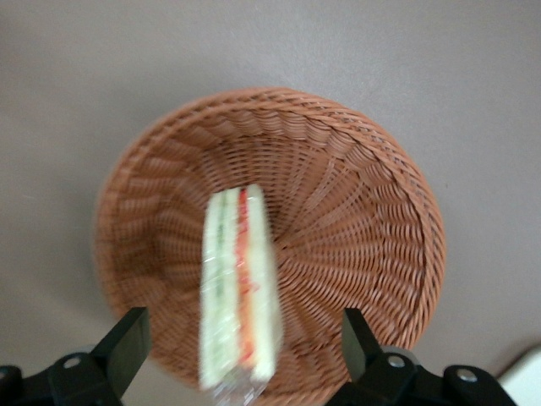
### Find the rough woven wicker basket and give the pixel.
(338, 211)

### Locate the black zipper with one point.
I'd need a view that shows the black zipper, and this one doesn't.

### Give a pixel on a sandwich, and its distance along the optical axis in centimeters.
(239, 288), 23.8cm

